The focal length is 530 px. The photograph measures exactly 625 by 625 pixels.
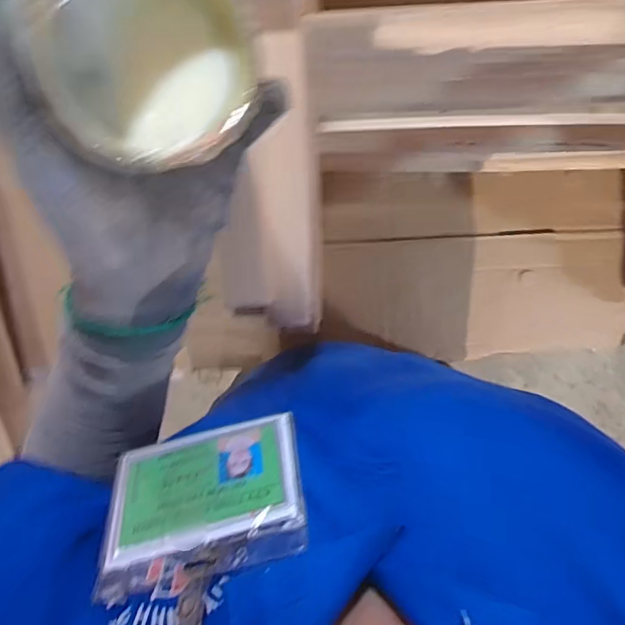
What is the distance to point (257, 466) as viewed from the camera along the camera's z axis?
0.275 m

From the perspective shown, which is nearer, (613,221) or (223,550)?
(223,550)

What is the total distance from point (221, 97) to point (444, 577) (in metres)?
0.221

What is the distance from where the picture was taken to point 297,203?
35.5cm

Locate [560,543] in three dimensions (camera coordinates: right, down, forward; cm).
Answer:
(11.6, 10.8, 24.9)

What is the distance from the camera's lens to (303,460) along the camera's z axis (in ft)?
0.908

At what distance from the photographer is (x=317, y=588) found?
0.213 meters

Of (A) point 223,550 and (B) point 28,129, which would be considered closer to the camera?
(B) point 28,129

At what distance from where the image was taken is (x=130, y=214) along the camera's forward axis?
0.755ft

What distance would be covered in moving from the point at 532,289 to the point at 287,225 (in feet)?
1.392

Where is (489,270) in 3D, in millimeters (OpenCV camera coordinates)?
(218, -52, 657)

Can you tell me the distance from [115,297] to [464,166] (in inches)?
18.93

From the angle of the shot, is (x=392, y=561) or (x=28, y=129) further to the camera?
(x=392, y=561)

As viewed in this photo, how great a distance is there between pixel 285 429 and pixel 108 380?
99 millimetres

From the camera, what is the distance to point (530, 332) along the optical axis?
26.84 inches

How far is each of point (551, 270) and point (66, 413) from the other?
56.2 centimetres

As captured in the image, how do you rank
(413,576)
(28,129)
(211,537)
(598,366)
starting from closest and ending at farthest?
(28,129)
(413,576)
(211,537)
(598,366)

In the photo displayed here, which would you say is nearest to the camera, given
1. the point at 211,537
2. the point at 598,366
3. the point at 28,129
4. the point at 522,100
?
the point at 28,129

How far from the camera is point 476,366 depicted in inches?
53.29

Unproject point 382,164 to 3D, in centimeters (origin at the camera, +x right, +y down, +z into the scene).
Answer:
(8.3, -17.6, 63.3)

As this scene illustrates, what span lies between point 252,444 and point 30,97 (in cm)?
18.9

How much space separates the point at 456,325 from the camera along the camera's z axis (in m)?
0.676

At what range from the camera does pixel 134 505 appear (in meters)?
0.275
